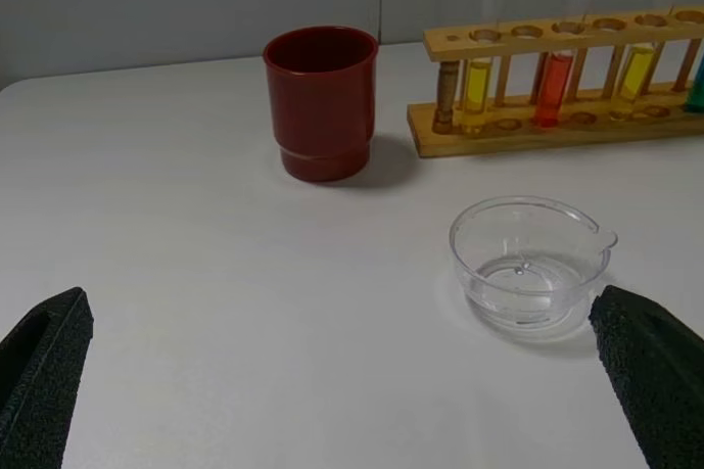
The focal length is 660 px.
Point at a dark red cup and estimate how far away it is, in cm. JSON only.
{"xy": [334, 135], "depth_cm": 47.3}
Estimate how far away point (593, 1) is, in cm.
64.4
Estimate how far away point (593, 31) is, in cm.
45.0
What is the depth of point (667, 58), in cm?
57.5
